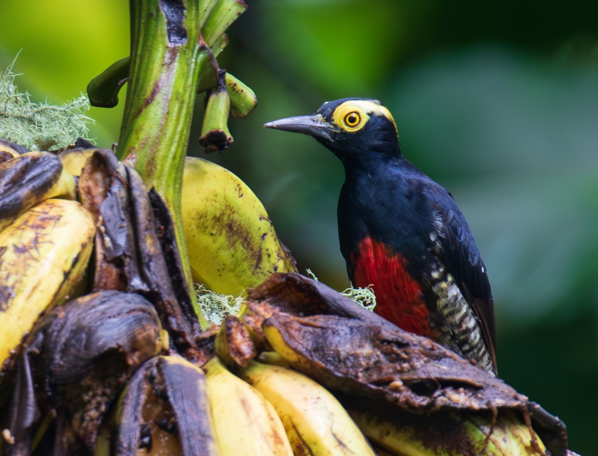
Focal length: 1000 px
open gripper how much for the woodpecker located at (403, 232)?

Around 65 millimeters.

